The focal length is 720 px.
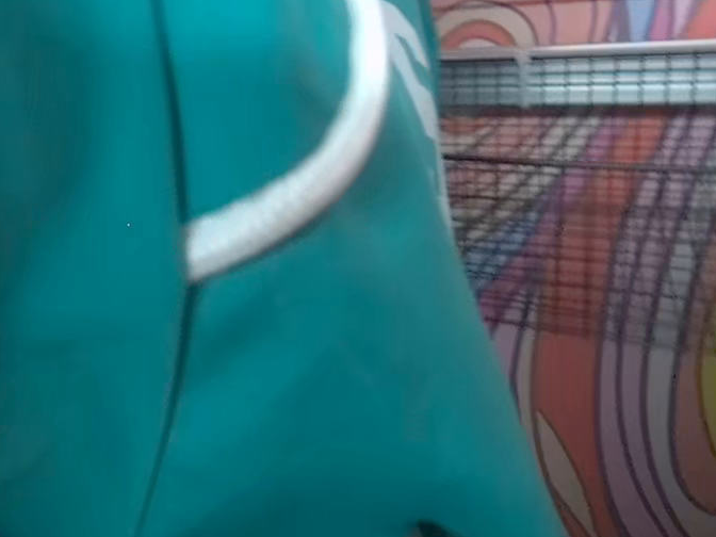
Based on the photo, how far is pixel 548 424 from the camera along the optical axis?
63.3 centimetres

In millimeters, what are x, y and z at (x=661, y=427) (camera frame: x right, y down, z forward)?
(211, 102, 609)

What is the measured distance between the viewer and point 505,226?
571 mm

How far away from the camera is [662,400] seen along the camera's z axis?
0.600m

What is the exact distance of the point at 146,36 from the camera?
75mm

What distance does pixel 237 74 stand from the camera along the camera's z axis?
0.079 meters

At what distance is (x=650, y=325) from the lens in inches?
22.73

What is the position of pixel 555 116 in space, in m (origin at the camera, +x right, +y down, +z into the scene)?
(0.126, -0.098, 0.512)

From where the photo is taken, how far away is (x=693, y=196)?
529 mm

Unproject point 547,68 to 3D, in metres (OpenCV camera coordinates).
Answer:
(0.111, -0.117, 0.466)

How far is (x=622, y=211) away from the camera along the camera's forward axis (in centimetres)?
54.5

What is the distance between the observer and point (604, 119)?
517 mm
